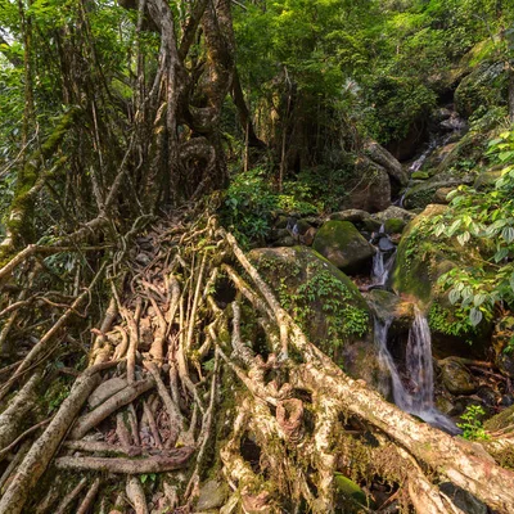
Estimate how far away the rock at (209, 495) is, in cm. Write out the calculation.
Edge pixels: (198, 495), (227, 495)
True size: about 14.4 cm
Size in the image = 227 - 198 = 29 px
Focal length: about 310 px
Depth = focal length * true size / size in the image = 310 * 14.4 / 29 = 153.9 cm
